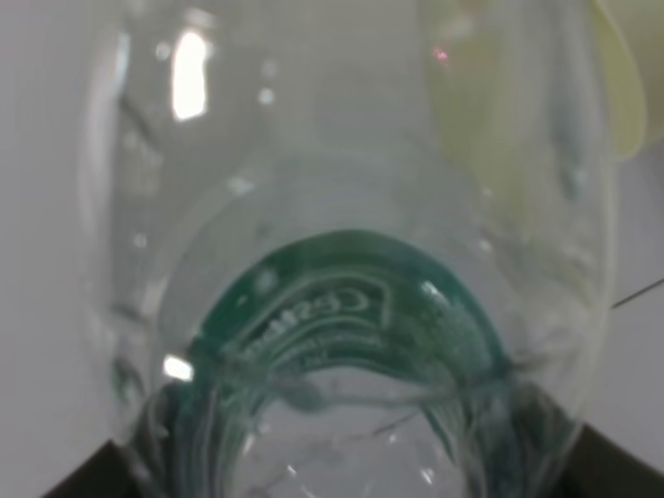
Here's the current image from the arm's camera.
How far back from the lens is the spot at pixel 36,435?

approx. 318 mm

